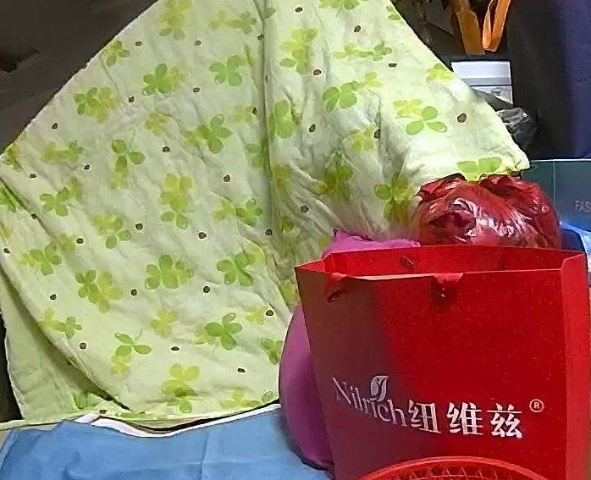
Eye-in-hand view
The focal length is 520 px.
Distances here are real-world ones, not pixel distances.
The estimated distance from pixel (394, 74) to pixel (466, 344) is 0.73 m.
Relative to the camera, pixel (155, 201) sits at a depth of 1.39 m.
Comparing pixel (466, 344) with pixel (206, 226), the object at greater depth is pixel (206, 226).
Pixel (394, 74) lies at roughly 1.04 m from the camera.
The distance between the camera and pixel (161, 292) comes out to 1.36 m.
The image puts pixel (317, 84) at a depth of 1.13 m.
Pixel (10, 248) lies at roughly 1.33 m from the camera.
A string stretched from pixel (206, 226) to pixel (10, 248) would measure 0.57 m.
